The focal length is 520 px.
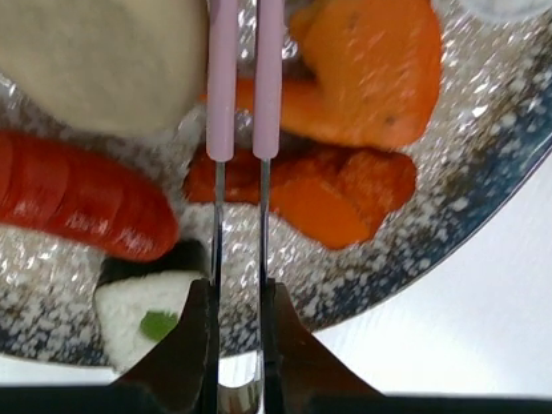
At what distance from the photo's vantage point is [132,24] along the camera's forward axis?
0.106 m

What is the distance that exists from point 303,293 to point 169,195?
68 millimetres

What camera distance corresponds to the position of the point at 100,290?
17.0 centimetres

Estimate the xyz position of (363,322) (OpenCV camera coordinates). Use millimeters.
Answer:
(41, 55, 244)

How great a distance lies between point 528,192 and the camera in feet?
0.707

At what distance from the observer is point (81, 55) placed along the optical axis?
0.115 meters

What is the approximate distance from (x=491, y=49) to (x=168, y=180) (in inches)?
4.42

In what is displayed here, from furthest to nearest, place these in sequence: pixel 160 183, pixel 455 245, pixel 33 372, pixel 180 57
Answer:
1. pixel 33 372
2. pixel 455 245
3. pixel 160 183
4. pixel 180 57

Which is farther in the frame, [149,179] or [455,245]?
[455,245]

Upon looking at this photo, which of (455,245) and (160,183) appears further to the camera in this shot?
(455,245)

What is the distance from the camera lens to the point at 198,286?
0.141m

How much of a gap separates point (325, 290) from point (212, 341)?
0.369 ft

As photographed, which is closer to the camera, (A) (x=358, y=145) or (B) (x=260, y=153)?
(B) (x=260, y=153)

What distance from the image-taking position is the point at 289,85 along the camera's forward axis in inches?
5.98

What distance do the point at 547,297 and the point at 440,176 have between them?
11.1 centimetres

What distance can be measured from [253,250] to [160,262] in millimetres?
39

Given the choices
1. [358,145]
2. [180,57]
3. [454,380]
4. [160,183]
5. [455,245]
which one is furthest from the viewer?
[454,380]

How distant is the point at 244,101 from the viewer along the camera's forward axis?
15.0 cm

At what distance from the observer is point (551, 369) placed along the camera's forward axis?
0.290 metres

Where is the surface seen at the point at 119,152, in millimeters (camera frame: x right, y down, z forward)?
(-51, -18, 167)

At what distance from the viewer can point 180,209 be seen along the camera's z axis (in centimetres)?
18.3

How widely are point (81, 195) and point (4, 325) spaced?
7.7 cm

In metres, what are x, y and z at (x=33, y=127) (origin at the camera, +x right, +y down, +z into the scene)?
(-0.075, -0.025, 0.157)
